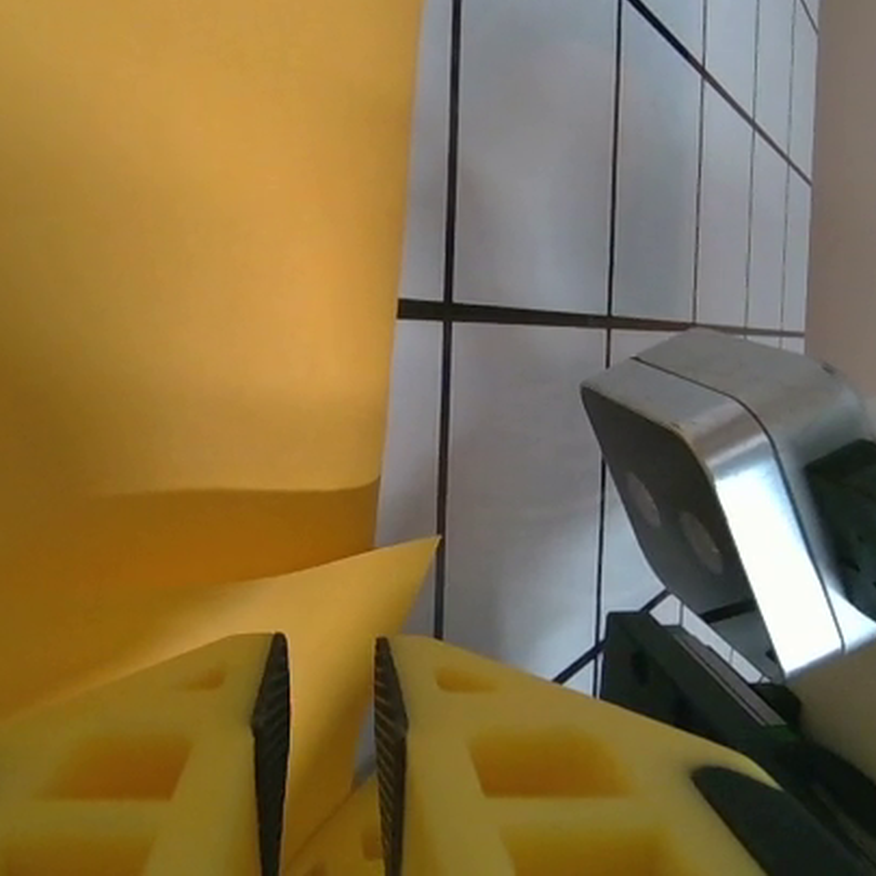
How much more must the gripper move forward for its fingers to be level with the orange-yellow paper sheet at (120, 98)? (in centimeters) 4.3 cm
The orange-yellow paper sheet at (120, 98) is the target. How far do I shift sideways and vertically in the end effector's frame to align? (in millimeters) Left by 27 mm, then up by 54 mm
